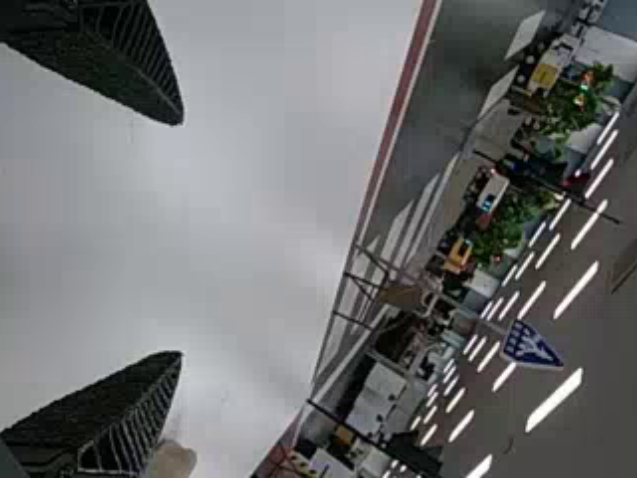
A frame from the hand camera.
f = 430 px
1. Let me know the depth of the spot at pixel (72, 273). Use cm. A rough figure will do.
Along the camera's viewing axis, the spot at pixel (72, 273) is 25 centimeters out.
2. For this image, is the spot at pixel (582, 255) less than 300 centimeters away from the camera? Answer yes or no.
No
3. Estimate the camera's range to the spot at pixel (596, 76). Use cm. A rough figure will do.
The depth of the spot at pixel (596, 76) is 810 centimeters.
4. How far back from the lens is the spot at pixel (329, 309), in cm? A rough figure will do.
The spot at pixel (329, 309) lies at roughly 81 centimeters from the camera.
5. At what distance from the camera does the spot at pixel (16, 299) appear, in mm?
The distance between the lens and the spot at pixel (16, 299) is 227 millimeters.
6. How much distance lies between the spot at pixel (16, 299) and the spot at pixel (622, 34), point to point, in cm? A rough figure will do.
The spot at pixel (16, 299) and the spot at pixel (622, 34) sit about 1161 centimeters from each other.
